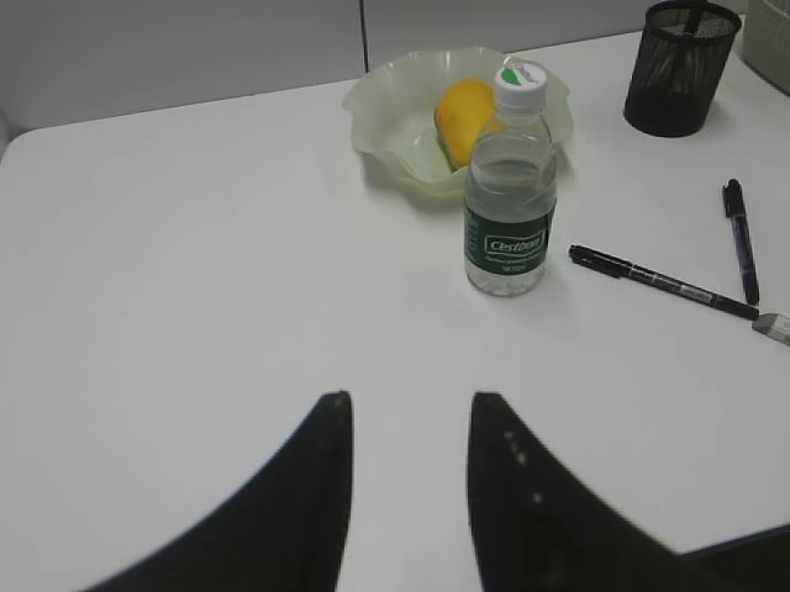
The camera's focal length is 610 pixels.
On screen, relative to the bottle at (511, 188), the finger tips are lower.
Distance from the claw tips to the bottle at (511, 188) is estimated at 29.2 centimeters.
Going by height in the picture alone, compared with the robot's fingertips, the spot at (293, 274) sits higher.
